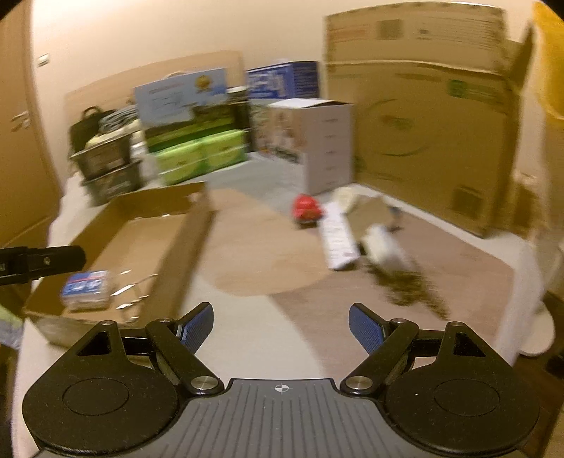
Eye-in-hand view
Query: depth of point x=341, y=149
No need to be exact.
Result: I'd say 51 centimeters.
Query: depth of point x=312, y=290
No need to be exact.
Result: I'd say 32 centimeters.
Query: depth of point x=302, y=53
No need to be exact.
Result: I'd say 122 centimeters.
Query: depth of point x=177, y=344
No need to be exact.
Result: I'd say 8 centimeters.
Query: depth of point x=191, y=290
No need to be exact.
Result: I'd say 33 centimeters.
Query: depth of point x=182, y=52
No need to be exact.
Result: I'd say 140 centimeters.
